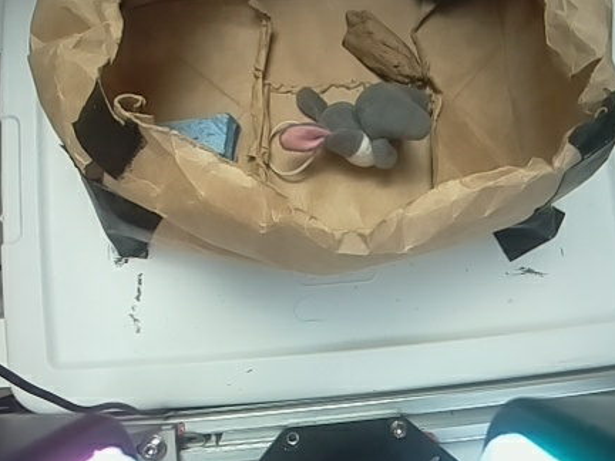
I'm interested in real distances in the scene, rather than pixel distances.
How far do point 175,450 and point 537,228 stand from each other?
0.819 ft

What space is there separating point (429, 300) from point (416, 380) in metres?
0.048

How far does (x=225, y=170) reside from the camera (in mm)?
163

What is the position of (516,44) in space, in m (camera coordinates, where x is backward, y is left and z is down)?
(-0.298, -0.129, -0.116)

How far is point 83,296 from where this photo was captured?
280mm

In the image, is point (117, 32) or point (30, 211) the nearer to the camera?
point (117, 32)

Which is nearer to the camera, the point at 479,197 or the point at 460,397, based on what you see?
the point at 479,197

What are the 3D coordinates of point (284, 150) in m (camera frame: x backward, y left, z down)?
(-0.268, 0.013, -0.045)

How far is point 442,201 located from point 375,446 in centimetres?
16.1

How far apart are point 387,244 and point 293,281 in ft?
0.432

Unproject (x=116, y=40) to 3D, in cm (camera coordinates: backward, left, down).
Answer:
(-19.7, 8.0, -8.0)

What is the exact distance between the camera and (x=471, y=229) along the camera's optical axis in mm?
175

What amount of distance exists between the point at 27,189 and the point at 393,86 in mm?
231

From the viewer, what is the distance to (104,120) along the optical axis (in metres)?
0.164

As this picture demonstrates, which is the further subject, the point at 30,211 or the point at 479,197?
the point at 30,211

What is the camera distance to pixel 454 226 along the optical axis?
0.549 ft

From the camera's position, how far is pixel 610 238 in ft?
0.943

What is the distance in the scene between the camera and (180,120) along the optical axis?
0.977ft

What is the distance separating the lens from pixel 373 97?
26.3 cm

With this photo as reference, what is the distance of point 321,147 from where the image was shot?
0.293 metres

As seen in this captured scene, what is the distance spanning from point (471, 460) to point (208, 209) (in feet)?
0.715
